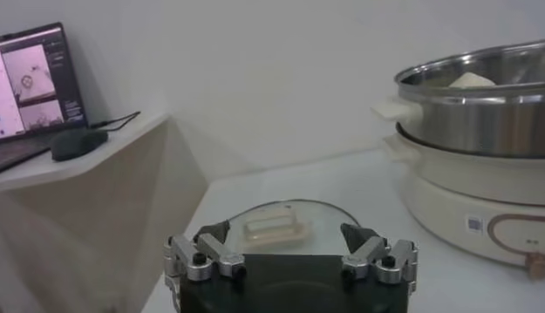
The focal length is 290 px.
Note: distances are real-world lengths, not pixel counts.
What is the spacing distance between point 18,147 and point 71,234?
38.3 cm

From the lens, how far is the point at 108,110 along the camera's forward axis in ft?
2.461

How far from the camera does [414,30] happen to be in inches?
24.72

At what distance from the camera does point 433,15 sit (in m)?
0.614

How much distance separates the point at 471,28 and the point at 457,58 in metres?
0.229

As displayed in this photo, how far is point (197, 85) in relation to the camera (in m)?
0.710

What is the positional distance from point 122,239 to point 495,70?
1.011 m

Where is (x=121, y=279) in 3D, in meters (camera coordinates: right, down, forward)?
(-0.497, 0.405, 0.940)

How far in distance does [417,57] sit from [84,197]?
97.1 cm

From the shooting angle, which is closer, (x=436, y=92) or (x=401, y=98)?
(x=436, y=92)

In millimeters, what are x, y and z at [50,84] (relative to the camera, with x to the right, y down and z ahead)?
(-534, -173, 686)

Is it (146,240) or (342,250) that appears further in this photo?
(146,240)

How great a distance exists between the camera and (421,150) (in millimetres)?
364

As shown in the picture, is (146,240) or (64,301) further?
(64,301)

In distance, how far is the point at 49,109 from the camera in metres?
0.697

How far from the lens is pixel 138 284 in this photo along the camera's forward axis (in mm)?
943

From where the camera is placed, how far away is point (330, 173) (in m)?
0.671
